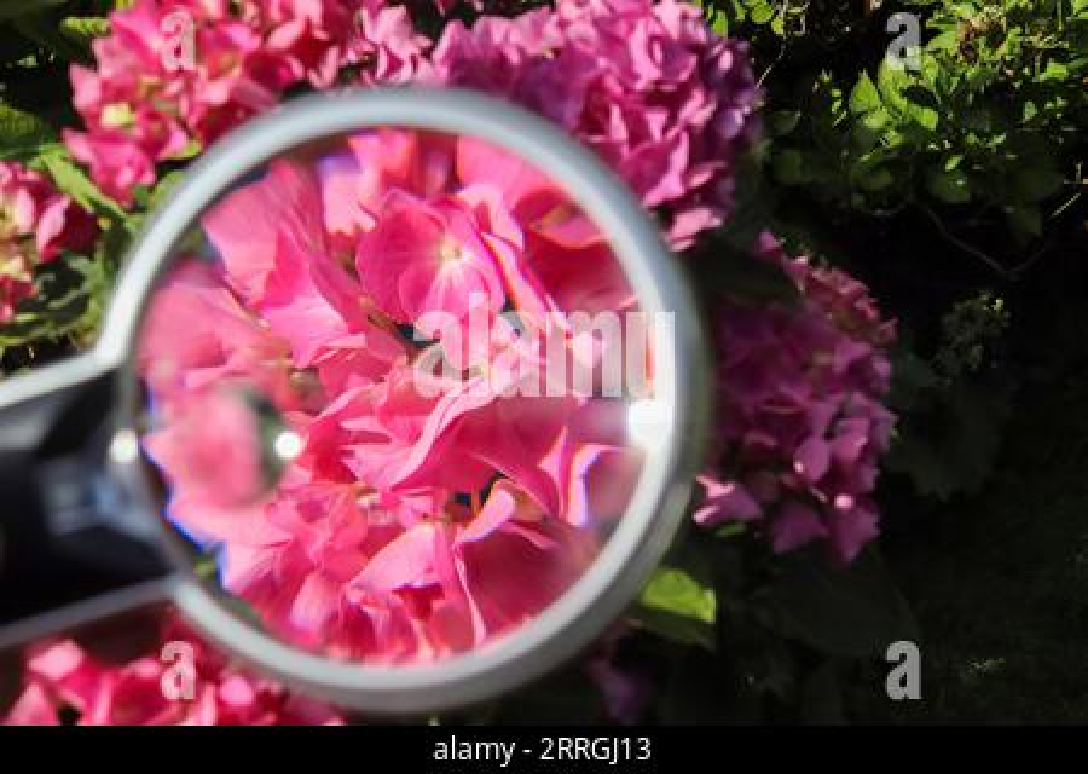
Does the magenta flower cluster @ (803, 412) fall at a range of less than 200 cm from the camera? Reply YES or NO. YES.
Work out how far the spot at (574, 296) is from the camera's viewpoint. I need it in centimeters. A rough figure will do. Roughly 106 cm from the viewpoint.
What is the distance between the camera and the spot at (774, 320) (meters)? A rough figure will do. 1.08 m from the camera.
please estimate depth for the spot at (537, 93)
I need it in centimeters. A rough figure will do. 106 cm, roughly.
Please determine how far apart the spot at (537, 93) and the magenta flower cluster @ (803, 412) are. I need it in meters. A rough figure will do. About 0.19 m apart.
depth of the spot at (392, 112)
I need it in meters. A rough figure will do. Maybe 0.89 m.
